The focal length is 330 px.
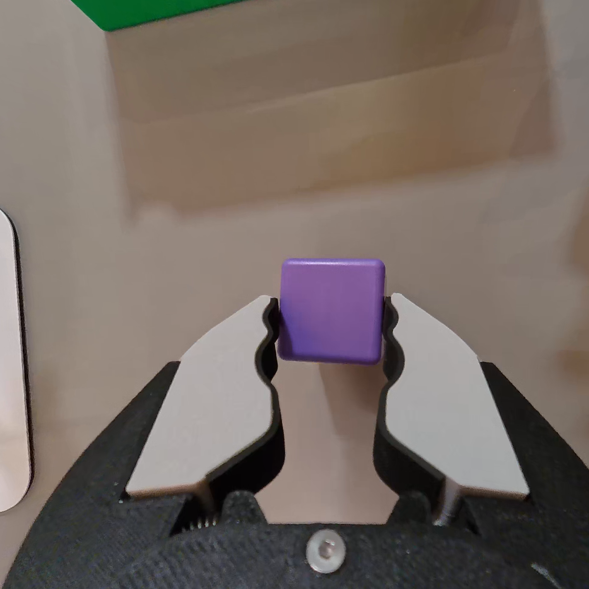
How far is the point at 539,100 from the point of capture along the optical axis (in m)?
0.203

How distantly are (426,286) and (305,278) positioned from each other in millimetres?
109

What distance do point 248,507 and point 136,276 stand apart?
8.91 inches

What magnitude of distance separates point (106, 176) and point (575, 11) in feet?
1.068

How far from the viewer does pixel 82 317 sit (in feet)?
0.851

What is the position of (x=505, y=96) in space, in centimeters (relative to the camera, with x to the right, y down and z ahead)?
(13.5, -12.3, 20.8)

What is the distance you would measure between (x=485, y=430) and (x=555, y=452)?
14 millimetres

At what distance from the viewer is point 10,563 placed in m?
0.253

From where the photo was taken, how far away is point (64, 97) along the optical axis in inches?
10.97

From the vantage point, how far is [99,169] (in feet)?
0.877

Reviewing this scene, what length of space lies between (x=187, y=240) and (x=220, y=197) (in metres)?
0.038

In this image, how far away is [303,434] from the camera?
0.215 metres

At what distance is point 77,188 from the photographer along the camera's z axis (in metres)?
0.270

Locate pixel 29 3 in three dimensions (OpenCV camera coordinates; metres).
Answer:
(-0.190, -0.210, 0.292)

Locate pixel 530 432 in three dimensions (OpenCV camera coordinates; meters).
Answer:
(0.052, 0.030, 0.065)

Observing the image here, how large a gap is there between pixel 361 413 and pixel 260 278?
0.372 feet

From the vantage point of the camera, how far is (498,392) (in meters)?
0.075

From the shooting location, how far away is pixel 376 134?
0.738 ft
